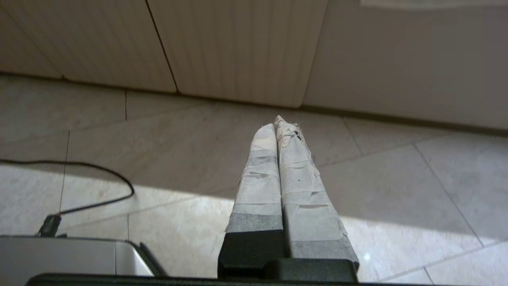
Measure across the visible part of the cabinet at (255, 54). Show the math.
Real span: about 41.9 cm
Edge pixels: (166, 54), (314, 54)
Span in pixels = 314 - 166 = 148 px
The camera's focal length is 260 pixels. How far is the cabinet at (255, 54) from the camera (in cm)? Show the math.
Distance from the camera = focal length * real span / span in pixels = 260 * 41.9 / 148 = 73.6 cm
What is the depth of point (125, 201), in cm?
74.2
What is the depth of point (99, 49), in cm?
76.7
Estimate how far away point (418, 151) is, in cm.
86.0
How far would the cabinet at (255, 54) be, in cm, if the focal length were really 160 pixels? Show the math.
Distance from the camera = focal length * real span / span in pixels = 160 * 41.9 / 148 = 45.3 cm
